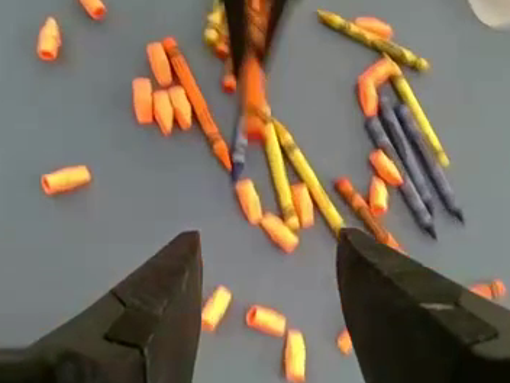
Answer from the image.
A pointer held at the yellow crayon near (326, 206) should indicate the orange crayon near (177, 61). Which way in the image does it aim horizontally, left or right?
left
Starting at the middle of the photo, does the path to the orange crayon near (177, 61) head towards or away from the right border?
away from
